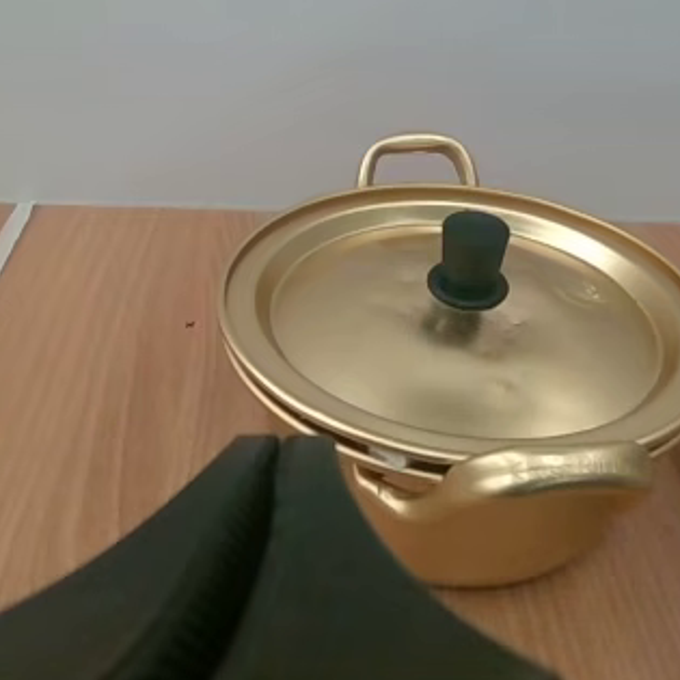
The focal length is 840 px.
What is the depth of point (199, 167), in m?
0.475
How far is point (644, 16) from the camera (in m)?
0.444
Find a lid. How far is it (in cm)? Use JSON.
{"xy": [441, 324], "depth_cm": 27.0}
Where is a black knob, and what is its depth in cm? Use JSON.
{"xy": [467, 281], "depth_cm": 27.7}
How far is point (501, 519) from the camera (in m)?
0.233
